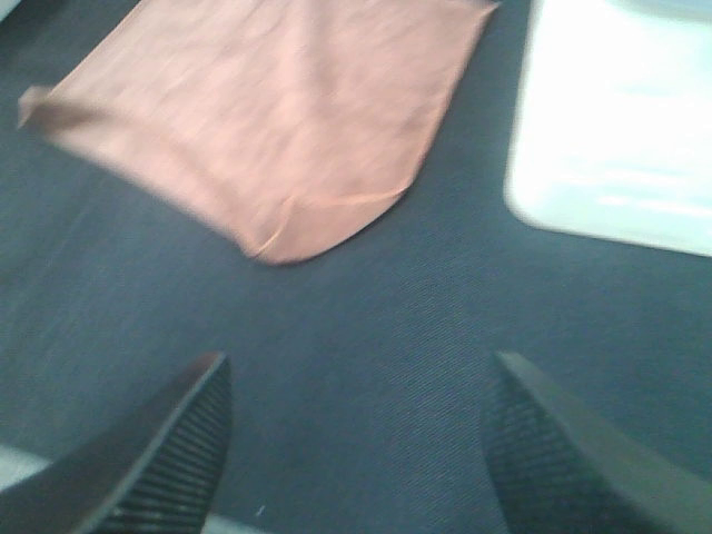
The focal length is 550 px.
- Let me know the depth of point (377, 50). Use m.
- 0.497 metres
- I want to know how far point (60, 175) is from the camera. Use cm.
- 43.7 centimetres
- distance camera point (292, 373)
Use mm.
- 354 millimetres
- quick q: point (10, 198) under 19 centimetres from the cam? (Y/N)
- N
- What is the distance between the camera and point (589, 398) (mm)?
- 341 millimetres
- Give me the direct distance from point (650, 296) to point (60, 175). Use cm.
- 43.9 centimetres
